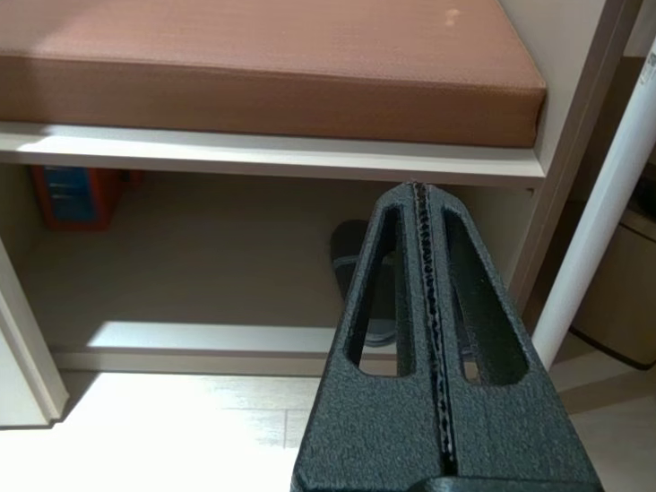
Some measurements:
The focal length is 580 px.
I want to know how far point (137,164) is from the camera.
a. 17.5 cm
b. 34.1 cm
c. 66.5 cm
c. 66.5 cm

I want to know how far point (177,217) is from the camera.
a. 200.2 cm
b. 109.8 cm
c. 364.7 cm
b. 109.8 cm

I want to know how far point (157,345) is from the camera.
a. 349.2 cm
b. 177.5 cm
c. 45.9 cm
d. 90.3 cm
d. 90.3 cm

